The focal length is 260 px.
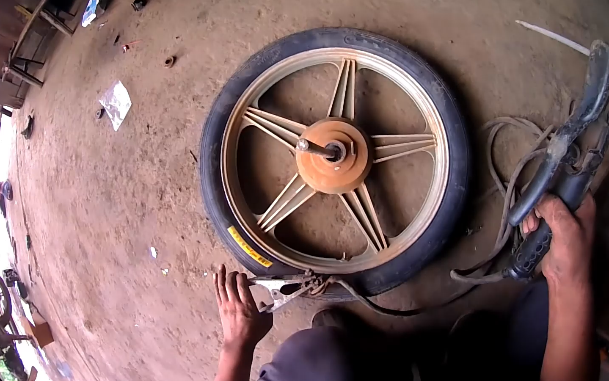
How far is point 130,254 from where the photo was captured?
0.652 metres

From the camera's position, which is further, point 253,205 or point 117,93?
point 117,93

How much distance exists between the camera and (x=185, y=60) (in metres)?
0.631

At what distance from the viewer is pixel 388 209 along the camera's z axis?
1.782 feet

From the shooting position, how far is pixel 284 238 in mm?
586

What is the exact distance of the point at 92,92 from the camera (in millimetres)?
698

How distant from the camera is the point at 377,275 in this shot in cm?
48.4

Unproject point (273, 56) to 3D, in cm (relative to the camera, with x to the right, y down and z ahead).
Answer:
(-7.3, -29.2, 51.5)

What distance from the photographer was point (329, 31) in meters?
0.494

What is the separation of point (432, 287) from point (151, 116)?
0.877m

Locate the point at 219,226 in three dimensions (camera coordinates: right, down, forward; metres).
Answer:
(-0.180, 0.076, 0.526)

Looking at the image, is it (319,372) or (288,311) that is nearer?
(319,372)

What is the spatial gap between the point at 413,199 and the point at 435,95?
23.3 centimetres

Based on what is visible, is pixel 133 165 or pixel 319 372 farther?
pixel 133 165

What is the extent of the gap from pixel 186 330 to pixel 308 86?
0.743m

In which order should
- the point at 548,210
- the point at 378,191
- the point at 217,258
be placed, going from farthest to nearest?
the point at 217,258, the point at 378,191, the point at 548,210

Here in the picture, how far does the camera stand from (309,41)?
1.644ft

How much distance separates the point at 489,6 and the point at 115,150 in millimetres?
1264

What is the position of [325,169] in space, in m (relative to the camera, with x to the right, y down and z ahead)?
(0.039, -0.040, 0.490)

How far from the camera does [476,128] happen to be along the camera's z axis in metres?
0.515

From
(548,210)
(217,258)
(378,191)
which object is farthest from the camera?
(217,258)

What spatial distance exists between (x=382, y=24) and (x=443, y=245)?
55.1 centimetres

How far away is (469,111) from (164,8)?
1030mm
